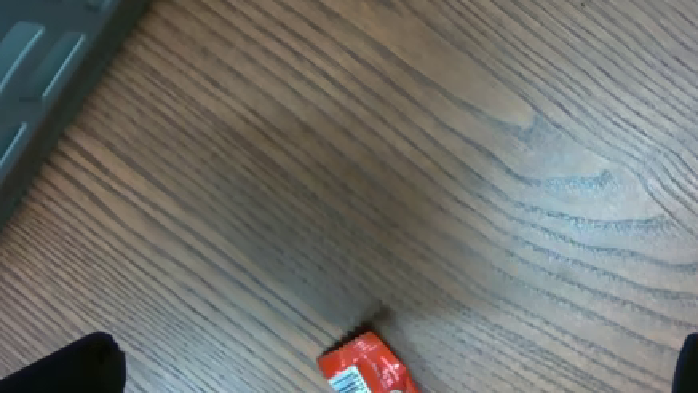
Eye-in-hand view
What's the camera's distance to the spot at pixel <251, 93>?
220 mm
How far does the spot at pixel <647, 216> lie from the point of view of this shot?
204 mm
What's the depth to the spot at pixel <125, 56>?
225 mm
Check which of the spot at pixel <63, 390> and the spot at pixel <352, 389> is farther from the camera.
The spot at pixel <352, 389>
